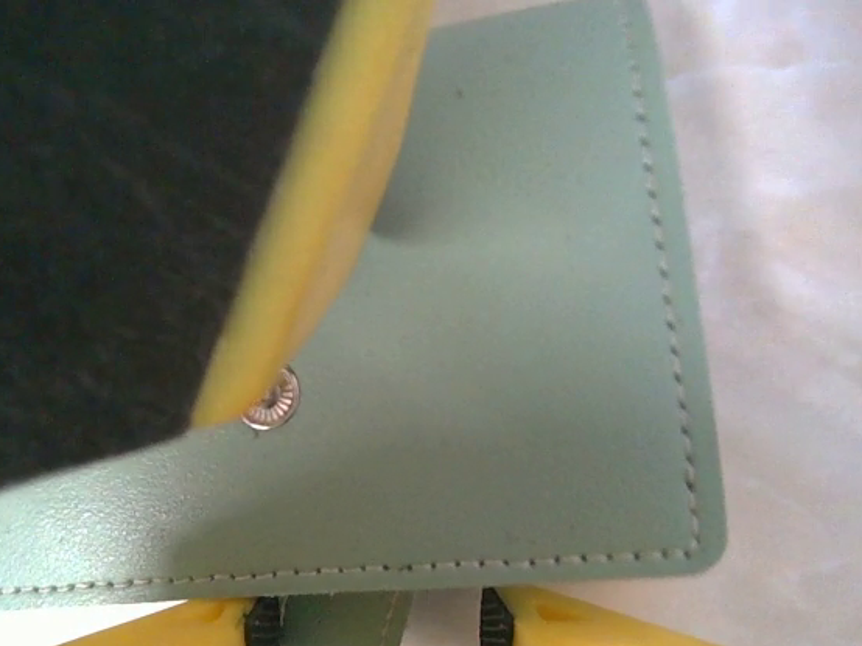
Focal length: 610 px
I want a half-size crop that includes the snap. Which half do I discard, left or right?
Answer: Right.
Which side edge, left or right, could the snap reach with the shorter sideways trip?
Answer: Left.
